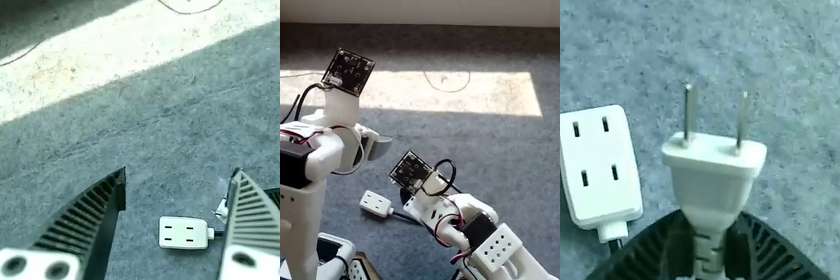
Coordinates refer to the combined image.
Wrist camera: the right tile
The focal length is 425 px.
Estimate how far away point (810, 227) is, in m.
0.20
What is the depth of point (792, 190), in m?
0.20
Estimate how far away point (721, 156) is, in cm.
9.9
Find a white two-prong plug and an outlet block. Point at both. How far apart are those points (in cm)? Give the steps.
White two-prong plug: at (712, 167), depth ≈ 10.0 cm
Outlet block: at (595, 164), depth ≈ 17.3 cm
Difference across the image ≈ 5.3 cm
Depth difference = 17.3 - 10.0 = 7.3 cm
Straight-line distance = √(difference across the image² + depth difference²) = √(5.3² + 7.3²) = 9.0 cm
